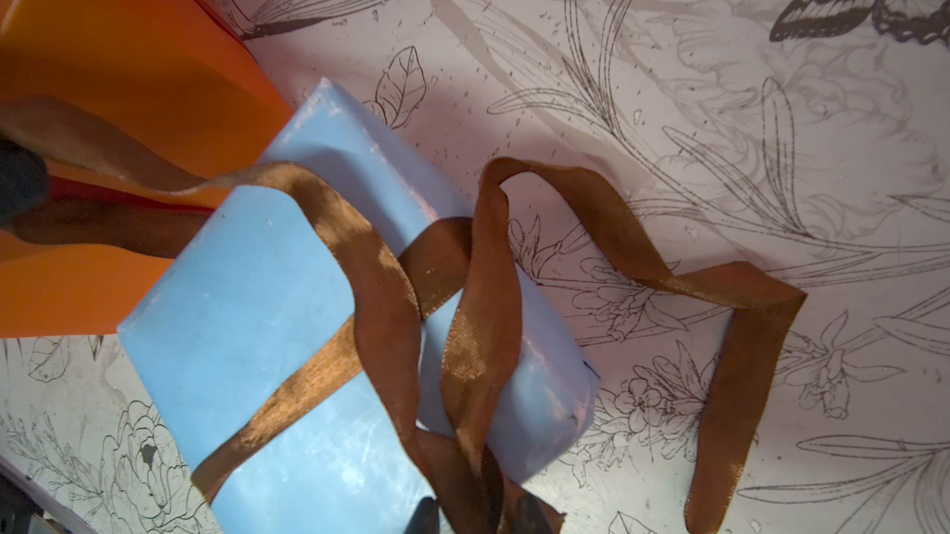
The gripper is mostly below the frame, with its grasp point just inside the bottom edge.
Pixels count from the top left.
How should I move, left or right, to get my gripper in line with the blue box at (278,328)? left
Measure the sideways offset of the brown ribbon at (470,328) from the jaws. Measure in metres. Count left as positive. 0.002
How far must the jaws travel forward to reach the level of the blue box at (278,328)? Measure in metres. 0.044
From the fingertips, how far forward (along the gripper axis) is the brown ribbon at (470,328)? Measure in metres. 0.023
